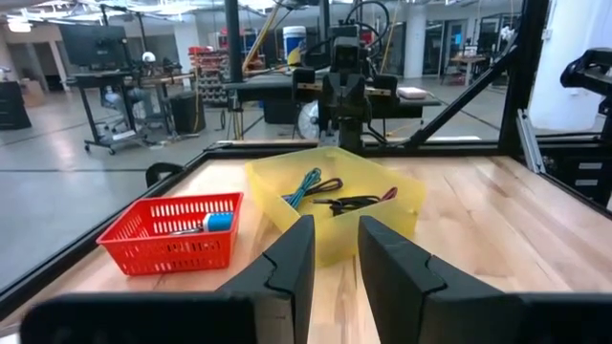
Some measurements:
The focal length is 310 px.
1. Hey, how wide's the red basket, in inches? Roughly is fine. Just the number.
7
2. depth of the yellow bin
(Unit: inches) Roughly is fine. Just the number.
22
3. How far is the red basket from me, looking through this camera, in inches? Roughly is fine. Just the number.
15
